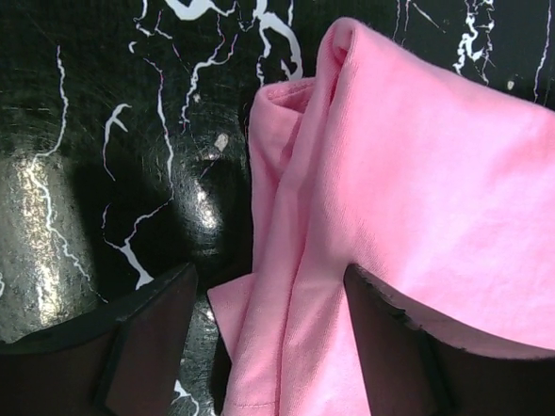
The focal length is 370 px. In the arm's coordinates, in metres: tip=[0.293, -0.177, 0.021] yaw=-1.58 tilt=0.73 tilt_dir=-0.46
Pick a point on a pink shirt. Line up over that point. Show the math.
Pink shirt: pixel (422, 169)
Going straight down, the gripper lands at: (268, 276)
Offset right in the image ≈ 0.061 m
Offset up in the image ≈ 0.044 m
Image right, in the arm's axes = (cos(yaw), sin(yaw)) = (cos(-1.58), sin(-1.58)) = (-0.009, -1.000)
Image up, in the arm's axes = (-sin(yaw), cos(yaw)) = (1.000, -0.009)
Move = offset right * image right + offset up * image up = 0.061 * (-0.009, -1.000) + 0.044 * (1.000, -0.009) = (0.043, -0.061) m
Target = tip + move = (0.293, -0.177) + (0.043, -0.061) = (0.336, -0.238) m
Distance to move = sqrt(0.043^2 + (-0.061)^2) = 0.075 m
Lined up to begin with (within 0.02 m)? 0.075 >= 0.02, so no
